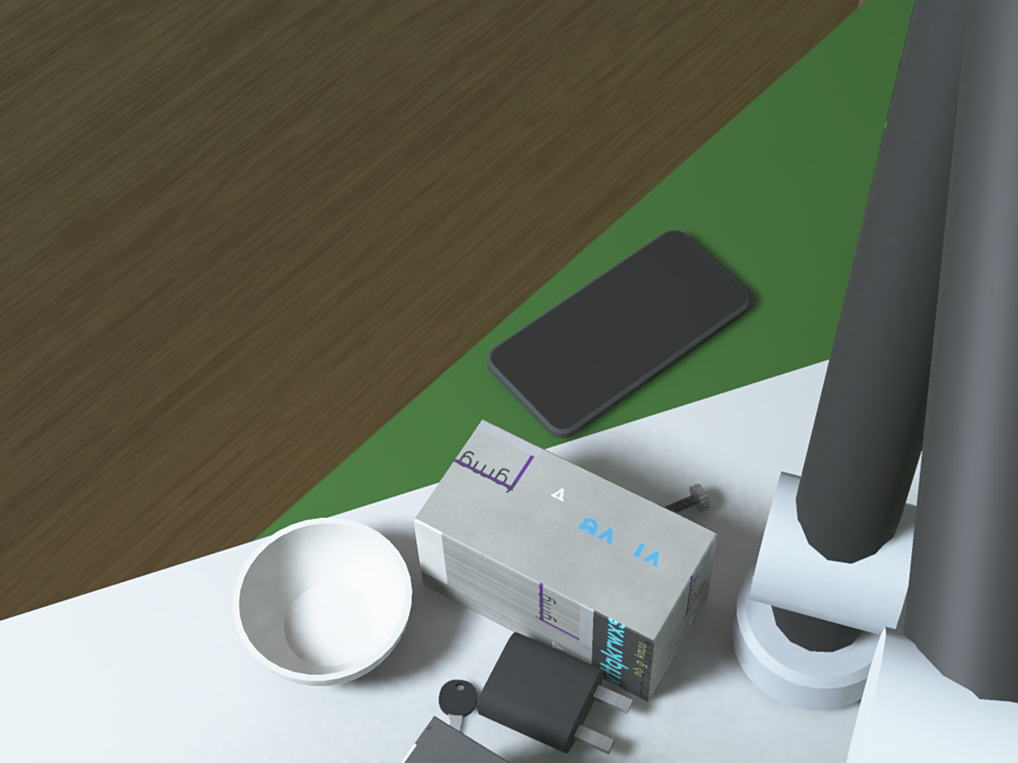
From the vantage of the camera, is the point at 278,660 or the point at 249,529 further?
the point at 249,529

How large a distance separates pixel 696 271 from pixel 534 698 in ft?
0.903

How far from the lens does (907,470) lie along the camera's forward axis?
0.711 m

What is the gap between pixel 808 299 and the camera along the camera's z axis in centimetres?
96.2

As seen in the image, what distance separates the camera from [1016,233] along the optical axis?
0.467 meters

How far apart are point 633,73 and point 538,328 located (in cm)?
76.9

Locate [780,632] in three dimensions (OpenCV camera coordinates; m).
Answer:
(0.128, 0.118, 0.816)

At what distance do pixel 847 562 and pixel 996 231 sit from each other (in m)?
0.299

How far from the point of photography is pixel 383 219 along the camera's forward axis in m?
1.469

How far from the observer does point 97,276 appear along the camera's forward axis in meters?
1.220

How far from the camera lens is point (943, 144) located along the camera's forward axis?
0.595 metres

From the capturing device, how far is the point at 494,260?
1673 millimetres

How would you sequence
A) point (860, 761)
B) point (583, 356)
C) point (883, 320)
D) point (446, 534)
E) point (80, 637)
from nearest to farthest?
point (860, 761) < point (883, 320) < point (446, 534) < point (80, 637) < point (583, 356)

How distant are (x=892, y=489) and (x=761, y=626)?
0.131 meters

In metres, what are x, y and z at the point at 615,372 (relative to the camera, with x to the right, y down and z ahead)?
(0.057, -0.005, 0.930)

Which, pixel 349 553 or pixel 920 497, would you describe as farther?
pixel 349 553

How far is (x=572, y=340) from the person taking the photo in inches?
37.07
